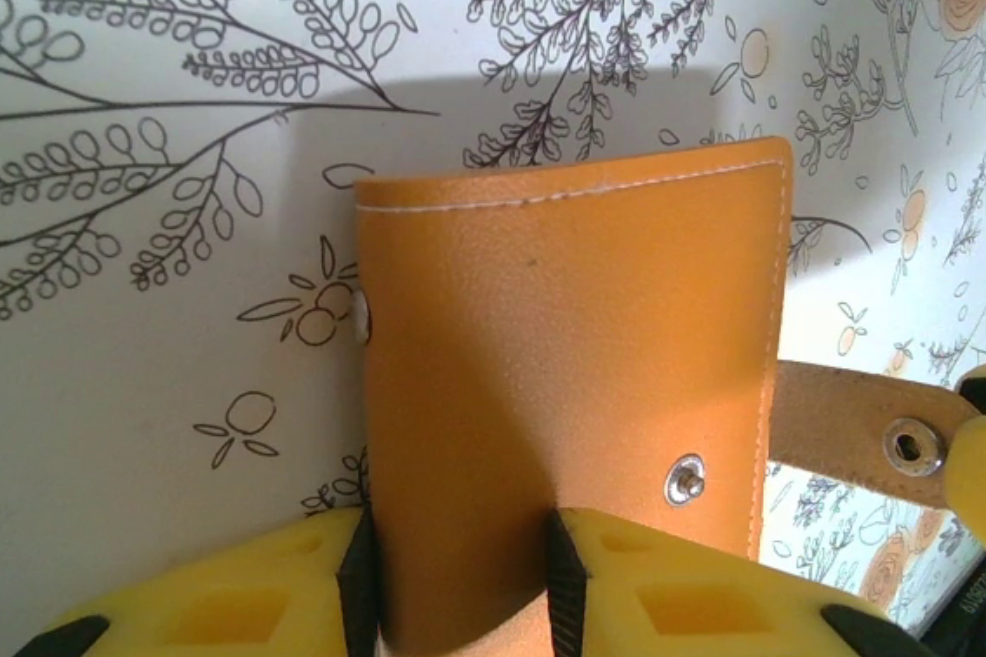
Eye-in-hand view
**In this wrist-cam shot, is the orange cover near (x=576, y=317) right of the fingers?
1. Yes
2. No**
1.

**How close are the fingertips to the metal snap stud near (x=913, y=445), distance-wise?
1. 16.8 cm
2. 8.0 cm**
2.

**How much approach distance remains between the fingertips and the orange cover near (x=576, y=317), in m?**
0.007 m.

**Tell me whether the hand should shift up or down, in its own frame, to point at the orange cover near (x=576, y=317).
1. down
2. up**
2.

